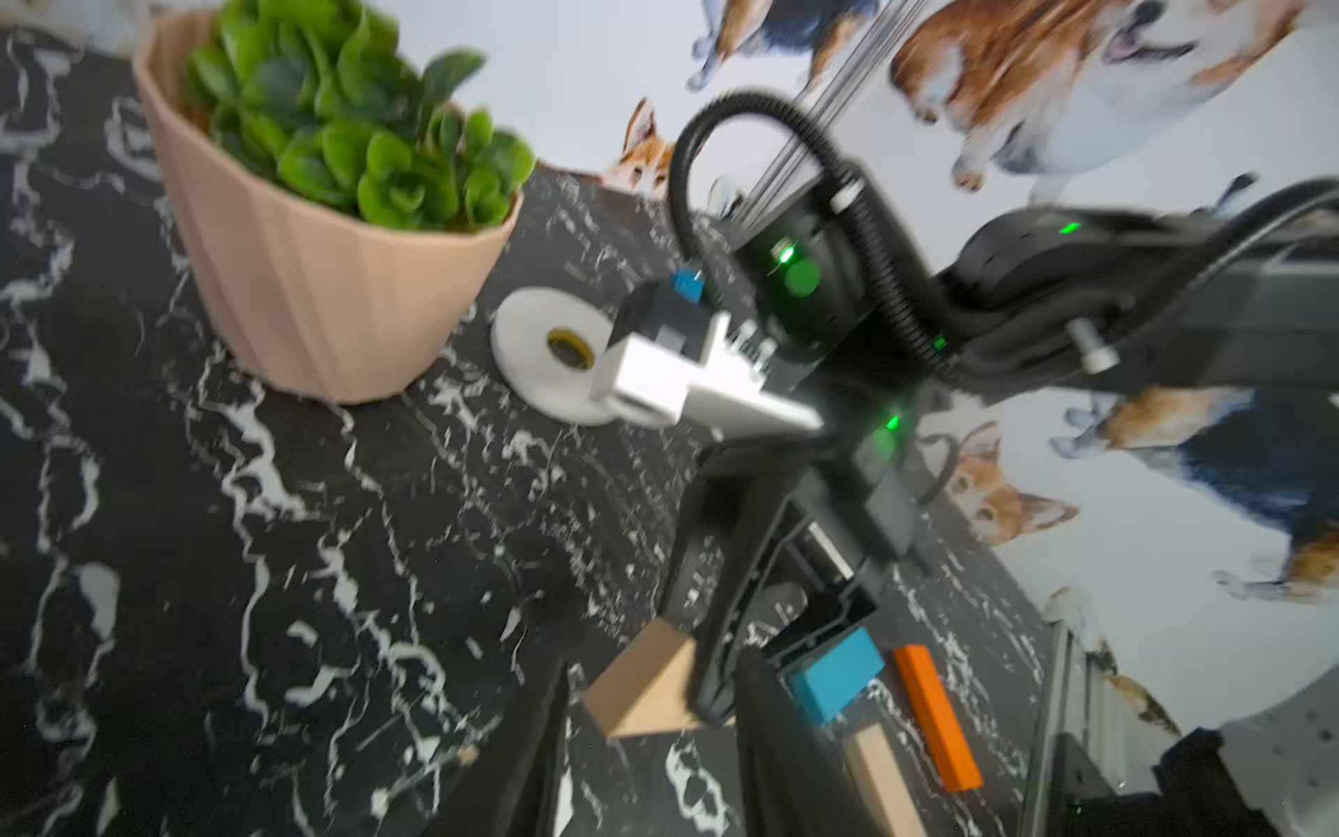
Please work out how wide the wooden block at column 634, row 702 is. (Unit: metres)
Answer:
0.036
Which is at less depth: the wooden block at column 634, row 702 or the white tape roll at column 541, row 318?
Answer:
wooden block
